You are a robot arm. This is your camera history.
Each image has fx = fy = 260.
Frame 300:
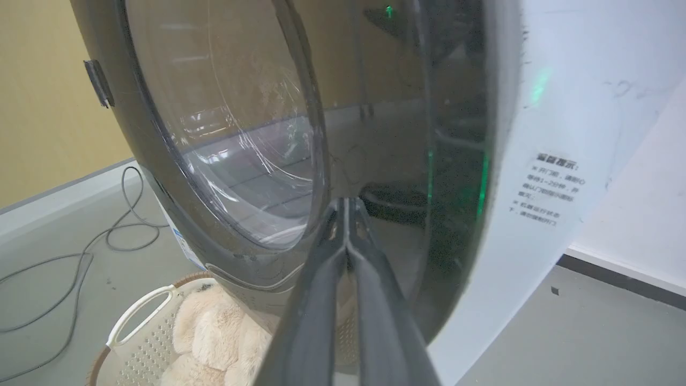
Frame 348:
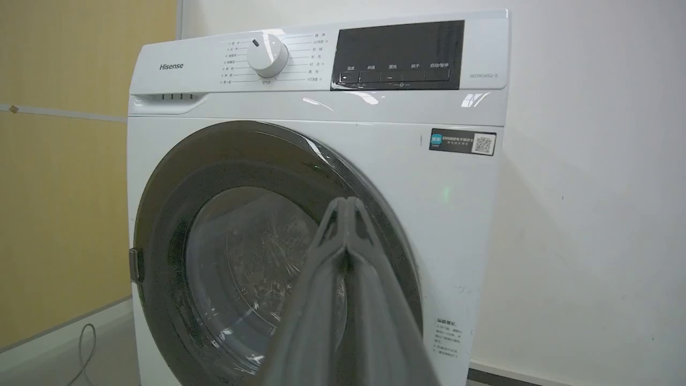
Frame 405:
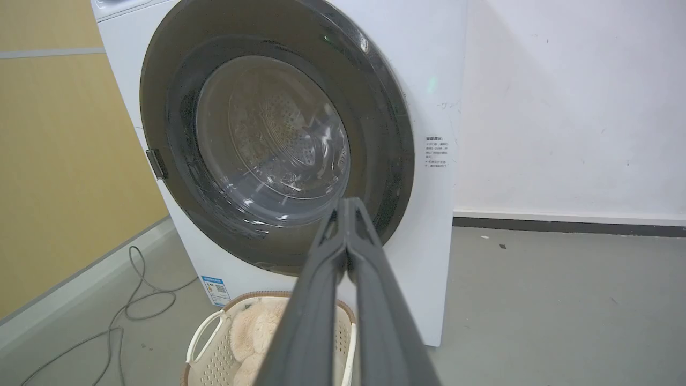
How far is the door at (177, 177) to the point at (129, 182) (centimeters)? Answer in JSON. {"value_cm": 72.5}
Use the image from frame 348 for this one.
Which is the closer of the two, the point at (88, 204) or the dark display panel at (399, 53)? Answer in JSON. {"value": "dark display panel at (399, 53)"}
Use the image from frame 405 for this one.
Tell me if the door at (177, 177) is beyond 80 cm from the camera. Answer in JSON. {"value": false}
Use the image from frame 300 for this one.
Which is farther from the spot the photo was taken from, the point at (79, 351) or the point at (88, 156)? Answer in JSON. {"value": "point at (88, 156)"}
